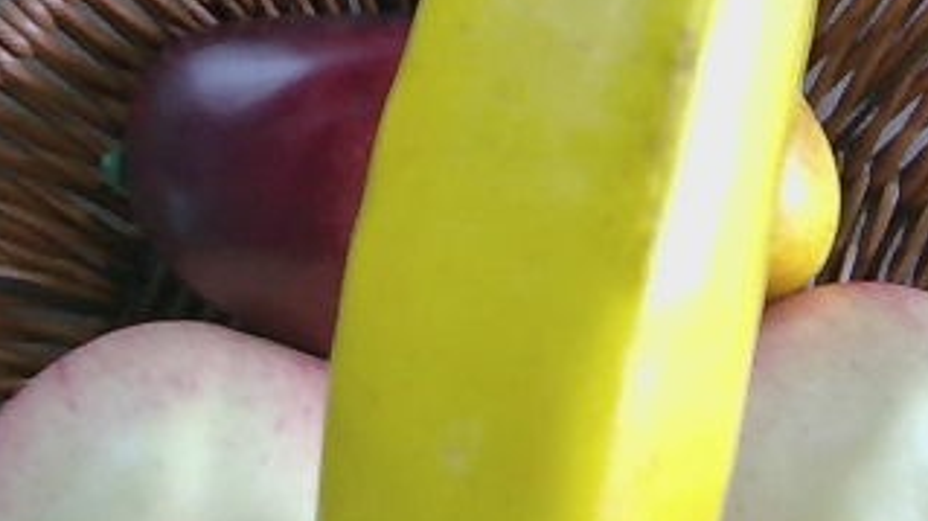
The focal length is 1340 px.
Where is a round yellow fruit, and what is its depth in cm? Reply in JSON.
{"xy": [807, 222], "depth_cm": 22.4}
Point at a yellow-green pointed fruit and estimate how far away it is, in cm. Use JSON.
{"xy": [554, 275], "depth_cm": 10.8}
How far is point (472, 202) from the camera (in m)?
0.11
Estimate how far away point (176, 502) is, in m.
0.19
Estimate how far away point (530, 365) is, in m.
0.11
